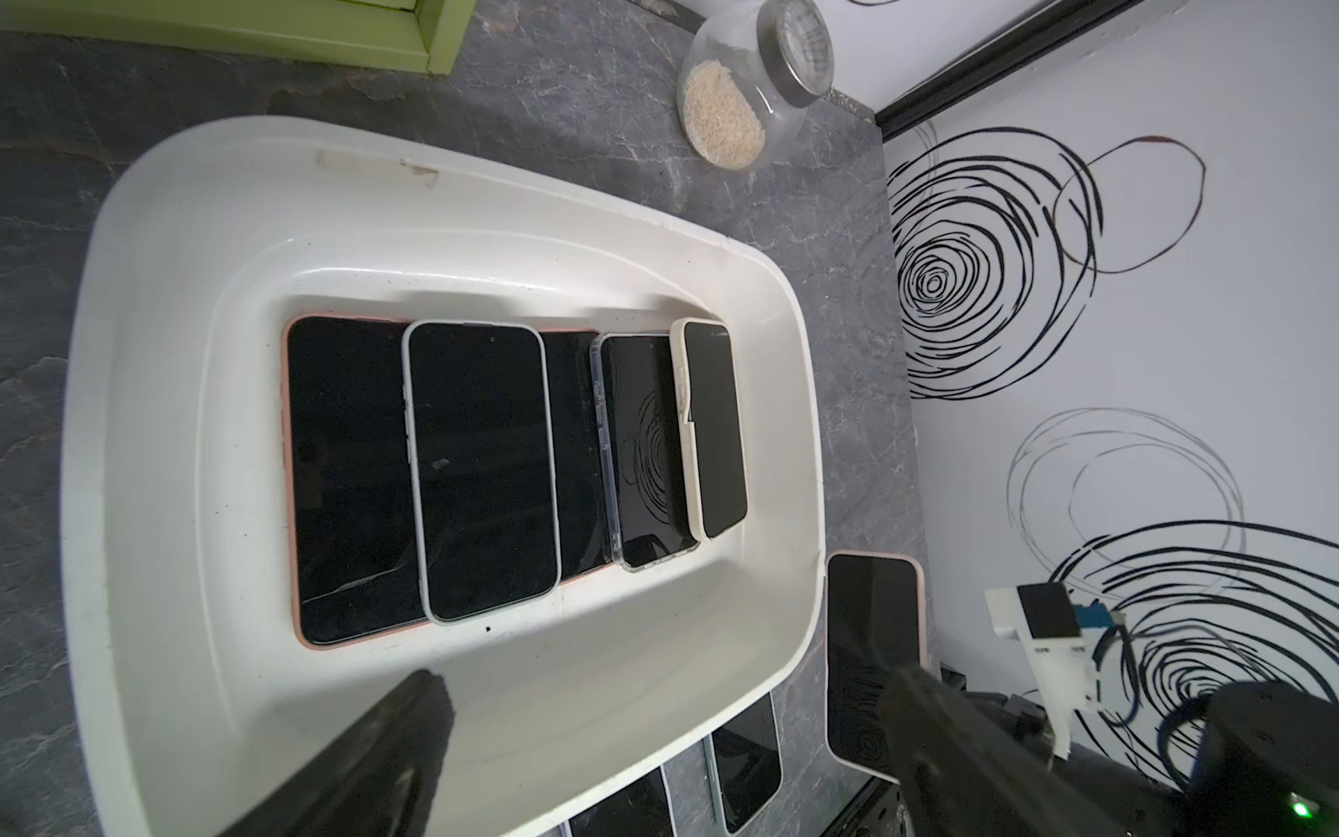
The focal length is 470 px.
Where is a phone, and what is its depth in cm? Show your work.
Position in the image: (476, 381)
Edge pixels: (410, 473), (553, 460)
Span in the image = sqrt((553 - 410)^2 + (473 - 460)^2) = 144 px
True span: about 7.4 cm
Depth = focal length * true span / span in the image = 470 * 7.4 / 144 = 24.2 cm
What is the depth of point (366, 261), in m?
0.238
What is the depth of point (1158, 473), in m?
0.490
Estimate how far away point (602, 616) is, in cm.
31.8
